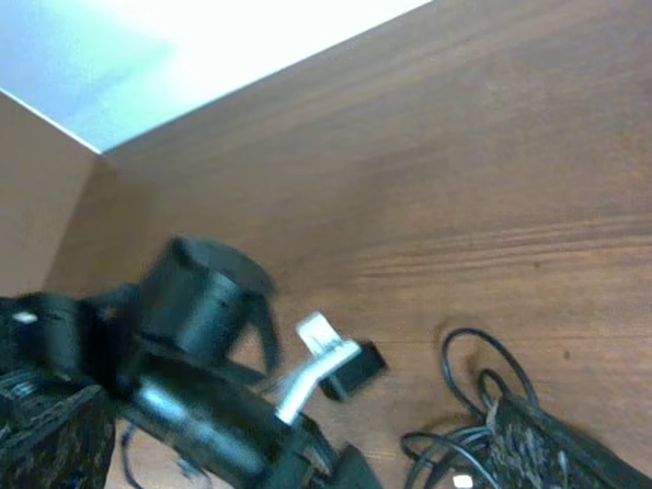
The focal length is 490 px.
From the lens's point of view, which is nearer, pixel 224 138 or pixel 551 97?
pixel 551 97

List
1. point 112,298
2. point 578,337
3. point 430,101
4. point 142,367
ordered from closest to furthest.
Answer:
point 142,367
point 112,298
point 578,337
point 430,101

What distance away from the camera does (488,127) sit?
1.725 ft

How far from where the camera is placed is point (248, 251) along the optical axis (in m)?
0.66

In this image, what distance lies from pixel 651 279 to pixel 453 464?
8.11 inches

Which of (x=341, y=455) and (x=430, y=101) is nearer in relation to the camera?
(x=341, y=455)

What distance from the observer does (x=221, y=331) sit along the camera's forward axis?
267 mm

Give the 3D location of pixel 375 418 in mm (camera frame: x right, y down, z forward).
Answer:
(44, 158, 449)

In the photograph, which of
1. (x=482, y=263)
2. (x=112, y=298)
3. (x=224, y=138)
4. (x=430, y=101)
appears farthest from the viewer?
(x=224, y=138)

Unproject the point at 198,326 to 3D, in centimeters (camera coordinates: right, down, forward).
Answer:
(-6.8, 4.4, 26.0)

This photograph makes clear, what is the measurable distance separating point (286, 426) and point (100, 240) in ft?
2.46

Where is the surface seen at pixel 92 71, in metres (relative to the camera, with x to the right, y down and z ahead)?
(-0.437, -0.324, 0.889)

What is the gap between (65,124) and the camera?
103.8cm

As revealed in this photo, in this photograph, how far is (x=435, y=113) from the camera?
57.6 cm

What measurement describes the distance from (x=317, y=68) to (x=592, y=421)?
60.2 cm

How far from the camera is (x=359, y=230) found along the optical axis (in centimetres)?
56.1

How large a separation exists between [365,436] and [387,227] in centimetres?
21.7

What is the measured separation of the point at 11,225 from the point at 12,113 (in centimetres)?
23.7

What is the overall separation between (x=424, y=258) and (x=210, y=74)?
0.57 m

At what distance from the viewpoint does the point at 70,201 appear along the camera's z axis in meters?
1.04

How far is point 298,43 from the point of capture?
77.4 centimetres

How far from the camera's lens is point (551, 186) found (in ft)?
1.49
